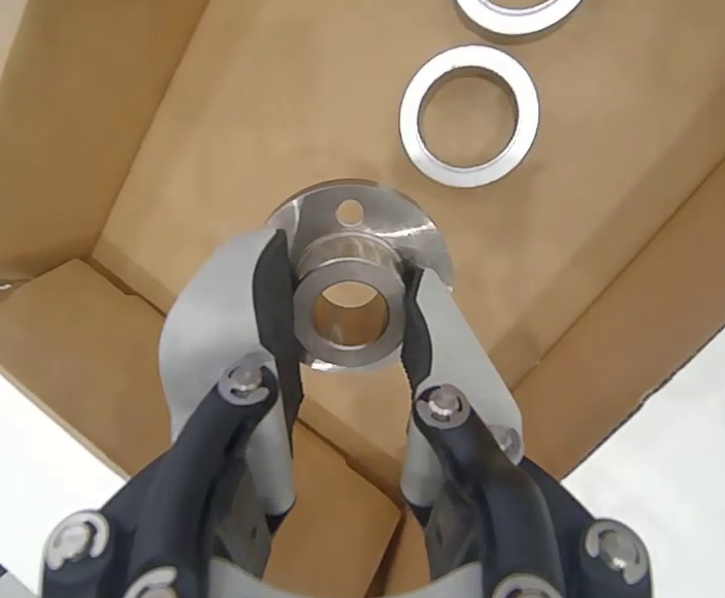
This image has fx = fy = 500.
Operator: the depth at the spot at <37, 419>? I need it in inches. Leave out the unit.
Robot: 11.5
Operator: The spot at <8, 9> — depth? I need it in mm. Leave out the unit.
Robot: 178
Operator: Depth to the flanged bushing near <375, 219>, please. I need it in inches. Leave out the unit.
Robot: 4.9
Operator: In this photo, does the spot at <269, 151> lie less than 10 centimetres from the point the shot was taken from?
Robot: Nope
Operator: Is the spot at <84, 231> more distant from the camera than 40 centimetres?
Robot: Nope
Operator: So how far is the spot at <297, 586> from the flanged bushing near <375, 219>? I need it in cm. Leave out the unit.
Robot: 14.1
